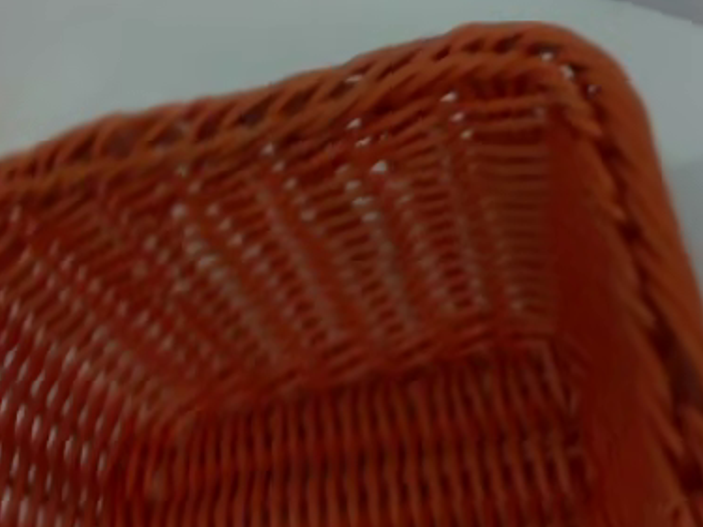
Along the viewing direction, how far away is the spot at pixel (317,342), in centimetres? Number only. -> 33.6
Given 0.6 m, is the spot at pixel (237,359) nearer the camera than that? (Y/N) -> Y
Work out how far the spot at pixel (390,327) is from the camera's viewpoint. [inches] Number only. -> 12.9
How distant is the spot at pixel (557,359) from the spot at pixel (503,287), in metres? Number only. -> 0.025
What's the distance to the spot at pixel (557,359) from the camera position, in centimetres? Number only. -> 31.1
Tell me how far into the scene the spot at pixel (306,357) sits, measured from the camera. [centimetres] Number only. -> 33.9
